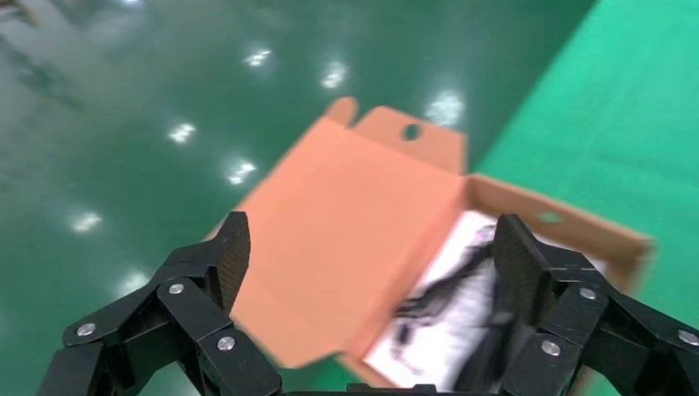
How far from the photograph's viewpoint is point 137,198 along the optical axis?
2.121 ft

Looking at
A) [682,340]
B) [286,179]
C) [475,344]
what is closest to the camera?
[682,340]

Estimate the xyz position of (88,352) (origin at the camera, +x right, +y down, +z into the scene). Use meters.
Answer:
(-0.057, 0.034, 0.086)

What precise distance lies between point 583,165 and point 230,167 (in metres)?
0.475

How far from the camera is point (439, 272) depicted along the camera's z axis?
16.49 inches

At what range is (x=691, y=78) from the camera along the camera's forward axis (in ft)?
1.422

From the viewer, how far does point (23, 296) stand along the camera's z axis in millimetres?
613

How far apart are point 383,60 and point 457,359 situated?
1.514ft

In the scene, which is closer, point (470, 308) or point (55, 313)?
point (470, 308)

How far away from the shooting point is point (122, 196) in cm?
66.2

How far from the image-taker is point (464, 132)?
50.5 cm

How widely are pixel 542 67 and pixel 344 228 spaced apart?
0.336 meters

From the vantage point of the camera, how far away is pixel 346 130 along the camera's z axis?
1.732 feet

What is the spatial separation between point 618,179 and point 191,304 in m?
0.440

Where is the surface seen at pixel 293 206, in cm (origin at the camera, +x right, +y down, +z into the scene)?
(-6.9, 1.1, 48.9)

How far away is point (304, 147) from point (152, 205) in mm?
274

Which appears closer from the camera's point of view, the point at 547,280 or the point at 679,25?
the point at 547,280

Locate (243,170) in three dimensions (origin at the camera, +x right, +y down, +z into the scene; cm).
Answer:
(-16.0, -4.2, 60.0)

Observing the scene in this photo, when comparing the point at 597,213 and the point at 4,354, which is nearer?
the point at 597,213

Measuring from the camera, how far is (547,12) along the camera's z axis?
22.40 inches

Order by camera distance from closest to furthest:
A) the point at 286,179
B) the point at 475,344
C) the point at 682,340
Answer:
1. the point at 682,340
2. the point at 475,344
3. the point at 286,179

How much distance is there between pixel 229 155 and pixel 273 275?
261mm

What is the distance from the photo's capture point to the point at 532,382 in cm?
7.5
